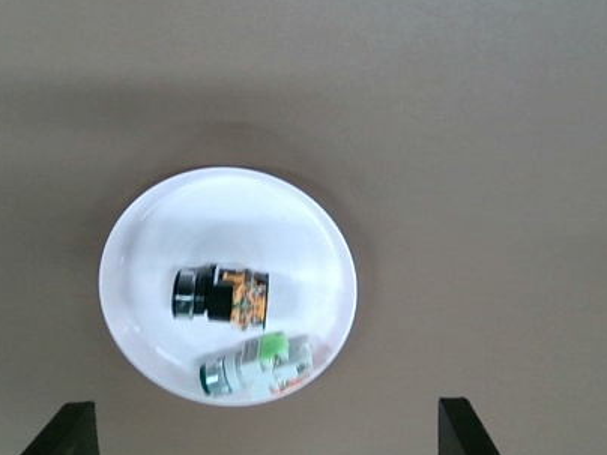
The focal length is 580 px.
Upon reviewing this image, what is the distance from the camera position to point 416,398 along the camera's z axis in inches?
18.38

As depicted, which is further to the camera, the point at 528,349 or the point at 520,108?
the point at 528,349

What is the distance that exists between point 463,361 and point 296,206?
18.1cm

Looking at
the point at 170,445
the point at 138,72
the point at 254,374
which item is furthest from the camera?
the point at 170,445

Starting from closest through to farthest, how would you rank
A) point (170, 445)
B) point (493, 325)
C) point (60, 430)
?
point (60, 430) → point (493, 325) → point (170, 445)

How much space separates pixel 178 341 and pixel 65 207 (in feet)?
0.425

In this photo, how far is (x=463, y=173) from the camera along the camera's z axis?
16.12 inches

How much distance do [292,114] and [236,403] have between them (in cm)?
21.8

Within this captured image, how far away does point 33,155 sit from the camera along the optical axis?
40.6cm

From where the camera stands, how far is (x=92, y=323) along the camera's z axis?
0.447m

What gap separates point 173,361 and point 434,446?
0.223 m

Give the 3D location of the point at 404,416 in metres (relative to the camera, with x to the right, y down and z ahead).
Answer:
(0.081, 0.151, 0.472)

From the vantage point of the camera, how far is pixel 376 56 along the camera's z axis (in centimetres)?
38.4

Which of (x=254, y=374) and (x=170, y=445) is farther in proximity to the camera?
(x=170, y=445)

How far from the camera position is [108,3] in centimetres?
37.4

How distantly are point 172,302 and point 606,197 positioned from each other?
31.7 centimetres

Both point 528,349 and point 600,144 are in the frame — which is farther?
point 528,349

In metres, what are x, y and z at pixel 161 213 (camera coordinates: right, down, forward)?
(-0.101, -0.010, 0.414)

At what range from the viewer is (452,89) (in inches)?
15.39

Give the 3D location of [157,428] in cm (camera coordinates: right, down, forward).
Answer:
(-11.8, 16.2, 47.6)

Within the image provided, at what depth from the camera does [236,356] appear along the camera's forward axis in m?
0.433

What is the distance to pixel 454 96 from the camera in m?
0.393

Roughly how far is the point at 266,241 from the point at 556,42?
240mm
